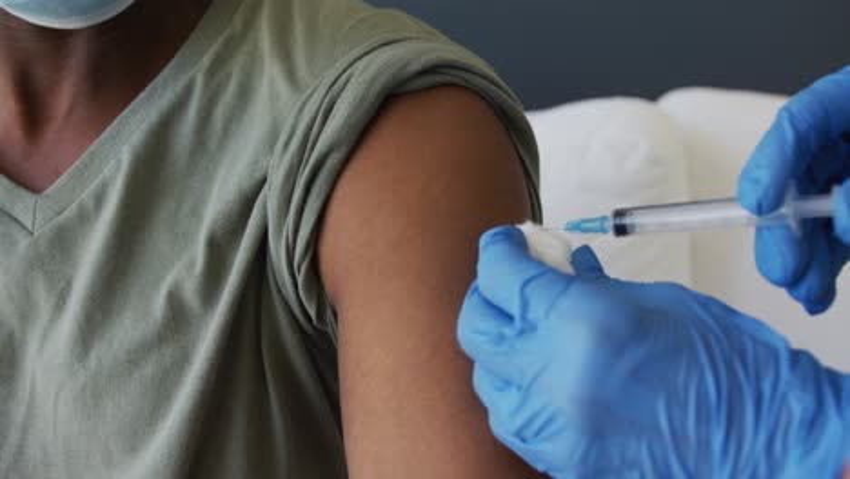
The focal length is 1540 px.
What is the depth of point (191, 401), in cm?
69.3
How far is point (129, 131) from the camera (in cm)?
72.6
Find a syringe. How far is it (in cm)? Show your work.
Location: (700, 216)
Opposite edges: (563, 227), (830, 207)
Span in the image = sqrt((830 - 563)^2 + (227 - 207)^2) = 268 px
Actual span ≈ 10.5 cm
Depth = focal length * actual span / span in the image = 1540 * 10.5 / 268 = 60.3 cm
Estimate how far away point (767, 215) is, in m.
0.588
